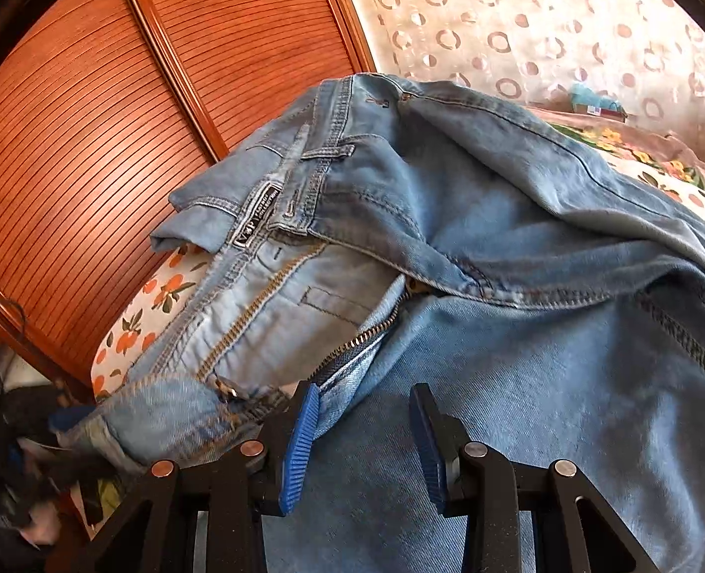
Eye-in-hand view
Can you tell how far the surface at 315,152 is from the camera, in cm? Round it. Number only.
24
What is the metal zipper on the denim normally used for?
Fastening the garment closed
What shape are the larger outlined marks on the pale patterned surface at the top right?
Round rings
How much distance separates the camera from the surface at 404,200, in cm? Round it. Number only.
19
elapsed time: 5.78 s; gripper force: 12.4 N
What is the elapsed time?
The elapsed time is 5.78 s.
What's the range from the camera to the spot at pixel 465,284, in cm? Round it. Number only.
15
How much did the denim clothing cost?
Can't tell from the photo
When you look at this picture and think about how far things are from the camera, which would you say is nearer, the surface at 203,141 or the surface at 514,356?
surface at 514,356
